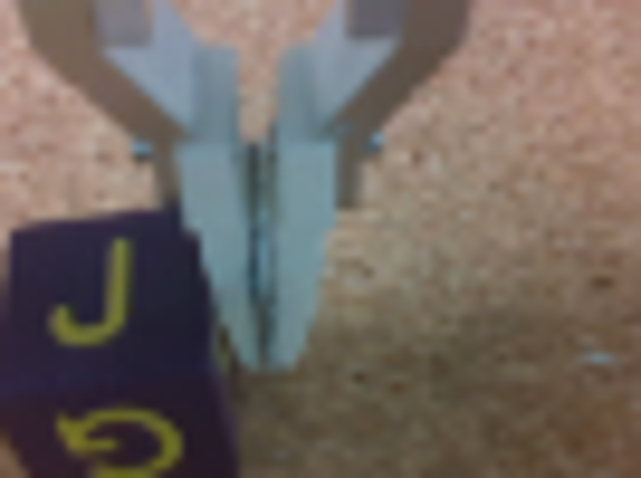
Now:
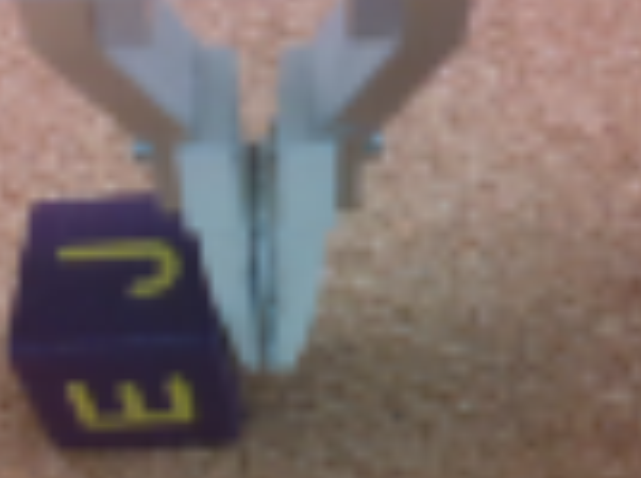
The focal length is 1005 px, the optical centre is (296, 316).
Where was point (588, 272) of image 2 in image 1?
hidden
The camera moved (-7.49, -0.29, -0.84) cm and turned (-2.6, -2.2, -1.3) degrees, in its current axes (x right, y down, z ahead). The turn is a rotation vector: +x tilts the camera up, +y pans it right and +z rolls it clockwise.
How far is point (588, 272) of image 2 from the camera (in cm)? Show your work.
Same point in image 1: hidden, so can't triangulate
Depth by eye ≈ 21.3 cm
